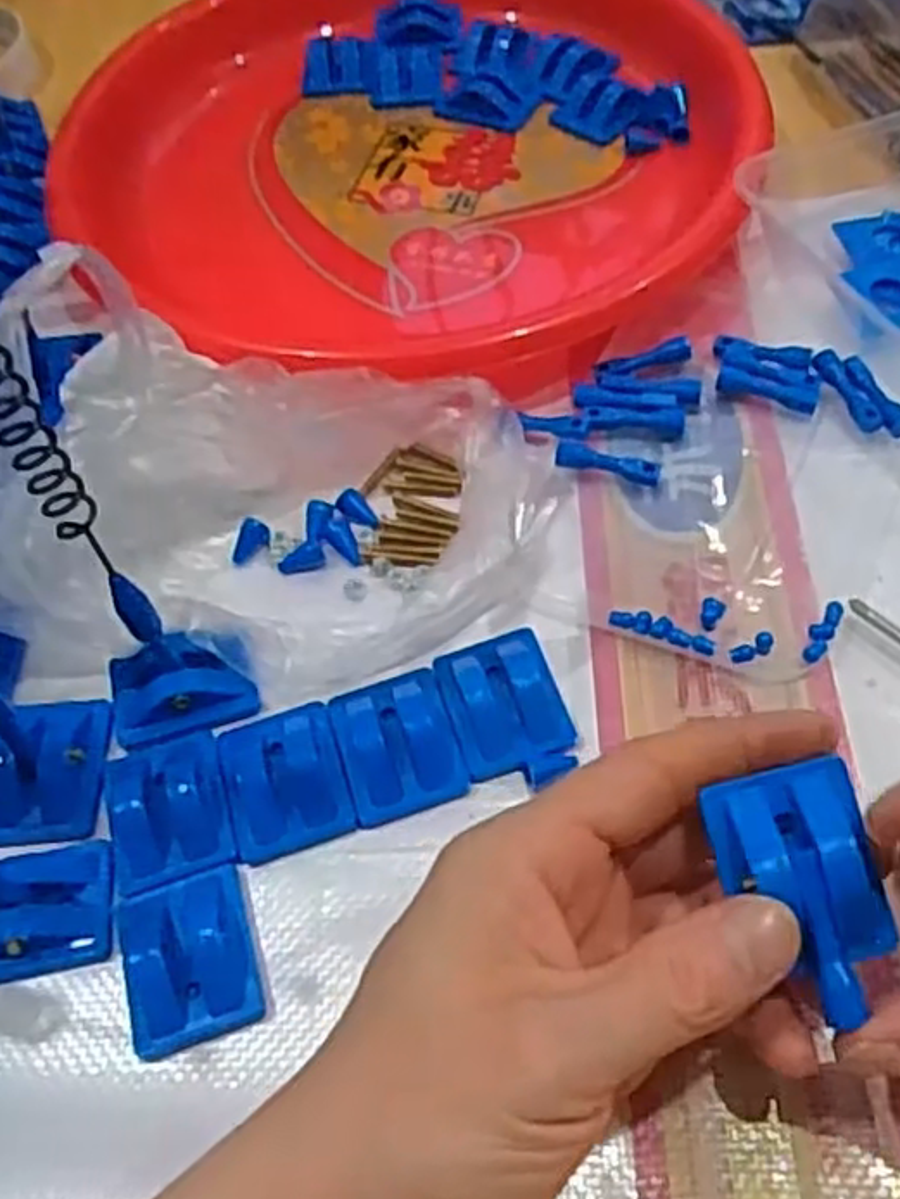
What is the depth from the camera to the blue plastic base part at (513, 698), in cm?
33.2
